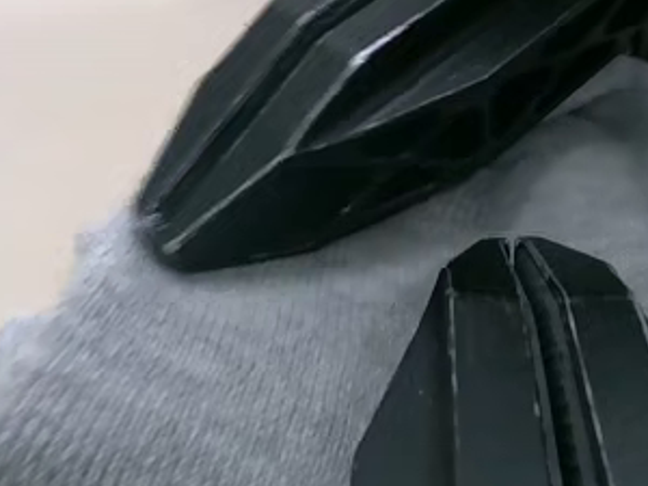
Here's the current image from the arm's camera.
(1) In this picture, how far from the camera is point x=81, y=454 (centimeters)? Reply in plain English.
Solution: The depth of point x=81, y=454 is 7.6 centimeters.
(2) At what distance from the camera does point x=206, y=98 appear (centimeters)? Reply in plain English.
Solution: The distance from the camera to point x=206, y=98 is 10.9 centimeters.
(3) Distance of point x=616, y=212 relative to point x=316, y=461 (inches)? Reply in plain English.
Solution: Point x=316, y=461 and point x=616, y=212 sit about 2.1 inches from each other.
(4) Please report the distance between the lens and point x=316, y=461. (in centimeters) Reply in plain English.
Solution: The camera sees point x=316, y=461 at a depth of 8.0 centimeters.
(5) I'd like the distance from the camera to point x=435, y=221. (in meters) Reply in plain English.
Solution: From where the picture was taken, point x=435, y=221 is about 0.111 meters away.
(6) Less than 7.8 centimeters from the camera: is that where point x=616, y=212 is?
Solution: Nope.
